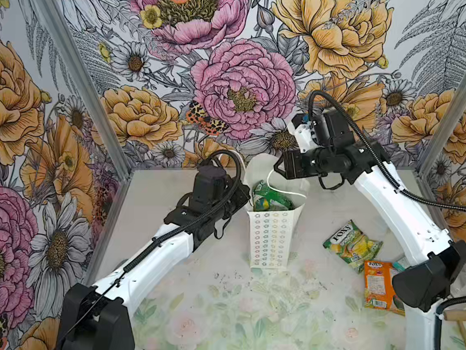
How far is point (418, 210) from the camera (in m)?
0.533
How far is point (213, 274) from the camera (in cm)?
95.7
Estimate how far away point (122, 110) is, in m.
1.072
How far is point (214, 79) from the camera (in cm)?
98.6
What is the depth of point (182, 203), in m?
0.654
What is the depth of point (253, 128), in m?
1.126
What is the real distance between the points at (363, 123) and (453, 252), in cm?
70.9
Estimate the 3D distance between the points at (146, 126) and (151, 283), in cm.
77.2
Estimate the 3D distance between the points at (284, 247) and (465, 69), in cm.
78.5
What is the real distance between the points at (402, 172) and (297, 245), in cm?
56.0
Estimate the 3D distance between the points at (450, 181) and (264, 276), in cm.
74.1
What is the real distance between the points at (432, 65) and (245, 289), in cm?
88.6
